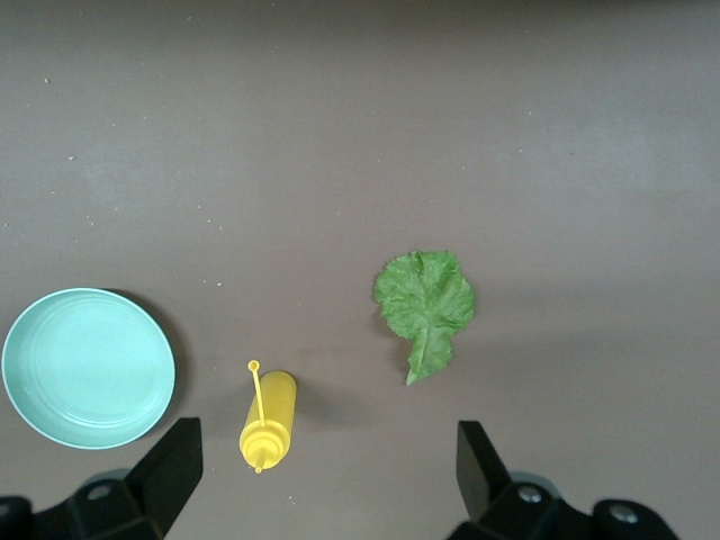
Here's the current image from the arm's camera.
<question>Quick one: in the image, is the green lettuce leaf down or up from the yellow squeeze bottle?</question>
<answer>up</answer>
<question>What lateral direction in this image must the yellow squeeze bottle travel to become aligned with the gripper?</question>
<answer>right</answer>
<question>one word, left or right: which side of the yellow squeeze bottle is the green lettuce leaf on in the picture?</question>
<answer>right</answer>
